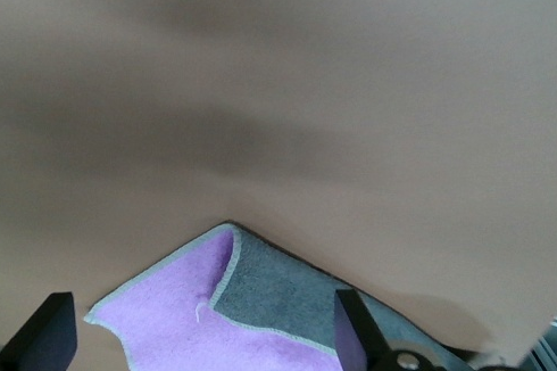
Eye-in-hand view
### Do I correct left or right to get aligned with the purple towel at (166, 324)?
left

### What is the remaining forward travel for the fingers to reach the purple towel? [centimetres]
16.6 cm

